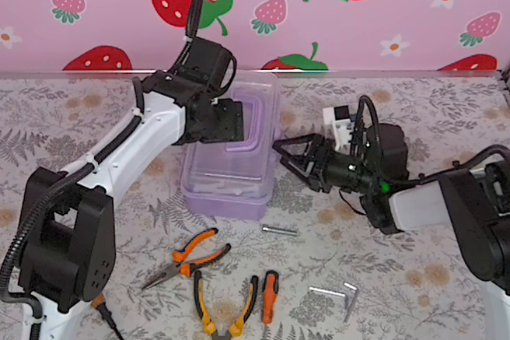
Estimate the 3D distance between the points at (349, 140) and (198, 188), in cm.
27.3
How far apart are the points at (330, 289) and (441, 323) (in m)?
0.177
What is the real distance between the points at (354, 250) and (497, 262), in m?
0.402
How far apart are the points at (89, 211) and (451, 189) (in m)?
0.401
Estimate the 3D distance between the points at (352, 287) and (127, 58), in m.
0.674
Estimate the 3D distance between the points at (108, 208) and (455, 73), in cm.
98.6
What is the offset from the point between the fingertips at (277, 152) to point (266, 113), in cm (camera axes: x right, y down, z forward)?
-2.1, -6.9, -0.6
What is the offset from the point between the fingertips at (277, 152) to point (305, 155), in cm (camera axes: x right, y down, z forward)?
3.8, 0.2, -7.4
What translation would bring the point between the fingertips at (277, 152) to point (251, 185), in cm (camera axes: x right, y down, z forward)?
-5.1, 5.3, -6.5
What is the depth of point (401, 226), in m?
0.818
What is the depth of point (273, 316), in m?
0.897
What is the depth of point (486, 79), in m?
1.240
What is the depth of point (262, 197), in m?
0.956
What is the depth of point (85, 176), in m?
0.588
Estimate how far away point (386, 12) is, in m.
1.163
